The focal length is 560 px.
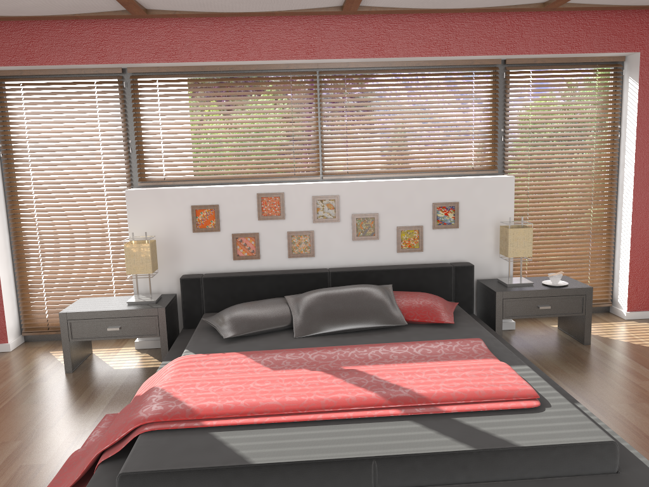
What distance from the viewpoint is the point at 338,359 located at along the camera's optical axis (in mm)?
2962

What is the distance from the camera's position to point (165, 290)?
4.21m

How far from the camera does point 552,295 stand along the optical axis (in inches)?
156

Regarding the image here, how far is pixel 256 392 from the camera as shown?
2.52 metres

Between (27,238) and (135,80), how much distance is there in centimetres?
149

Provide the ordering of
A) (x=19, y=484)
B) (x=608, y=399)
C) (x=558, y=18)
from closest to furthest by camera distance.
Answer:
1. (x=19, y=484)
2. (x=608, y=399)
3. (x=558, y=18)

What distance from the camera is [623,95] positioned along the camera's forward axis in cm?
452

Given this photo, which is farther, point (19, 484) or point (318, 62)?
point (318, 62)

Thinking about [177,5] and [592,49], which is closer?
[177,5]

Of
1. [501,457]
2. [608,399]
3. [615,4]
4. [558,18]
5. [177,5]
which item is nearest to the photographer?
[501,457]

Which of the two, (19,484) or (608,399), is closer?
(19,484)

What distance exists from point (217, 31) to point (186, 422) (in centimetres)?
286

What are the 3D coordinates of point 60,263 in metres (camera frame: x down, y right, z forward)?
(0.16, -2.07, 4.41)

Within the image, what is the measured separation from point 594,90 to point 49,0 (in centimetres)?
398

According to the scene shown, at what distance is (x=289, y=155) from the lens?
4414 millimetres

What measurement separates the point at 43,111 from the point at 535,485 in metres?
4.08

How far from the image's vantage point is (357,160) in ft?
14.5

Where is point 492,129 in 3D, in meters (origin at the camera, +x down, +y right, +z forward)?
(-0.91, 1.35, 4.52)

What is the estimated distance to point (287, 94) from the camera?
4386mm

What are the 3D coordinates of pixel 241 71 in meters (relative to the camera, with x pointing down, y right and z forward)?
(-1.32, -0.64, 4.31)

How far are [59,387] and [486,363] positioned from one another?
2622 mm

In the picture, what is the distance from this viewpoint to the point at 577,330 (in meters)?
4.11

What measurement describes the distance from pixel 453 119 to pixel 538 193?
927 millimetres
